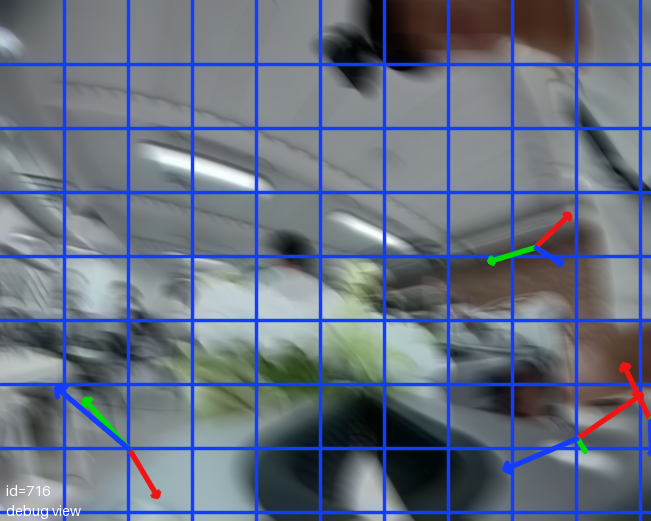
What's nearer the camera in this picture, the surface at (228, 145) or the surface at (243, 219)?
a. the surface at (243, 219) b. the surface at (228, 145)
b
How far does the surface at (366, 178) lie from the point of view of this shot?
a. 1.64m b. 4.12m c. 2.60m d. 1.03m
c
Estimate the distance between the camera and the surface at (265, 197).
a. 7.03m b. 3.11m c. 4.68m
b
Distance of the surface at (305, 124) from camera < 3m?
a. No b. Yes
b
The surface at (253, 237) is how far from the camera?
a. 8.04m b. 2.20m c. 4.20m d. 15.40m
c
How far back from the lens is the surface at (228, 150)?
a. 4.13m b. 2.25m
b
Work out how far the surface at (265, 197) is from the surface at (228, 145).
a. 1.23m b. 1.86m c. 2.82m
a
